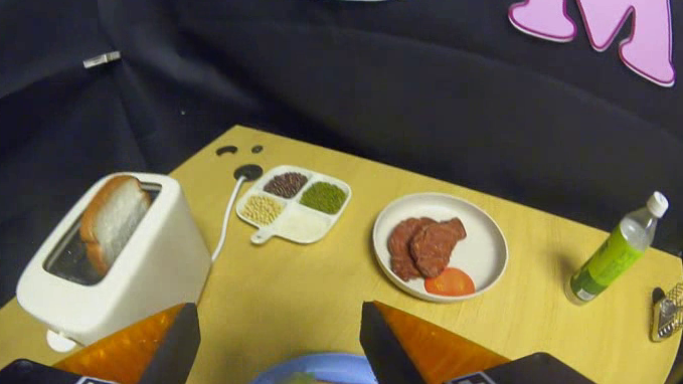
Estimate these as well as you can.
What is the distance between the camera and the wooden table at pixel (285, 292)? Tell me briefly. Write "skip" for anything that's not in the picture.
Looks like 40.5cm.
Check whether the distance from the camera to the surface at (5, 148) is below 20cm. Answer yes or no.
no
Tell me if the white toaster at pixel (134, 261) is nearer to the camera than 60cm. Answer yes or no. Write "skip" for anything that's not in the picture.
yes
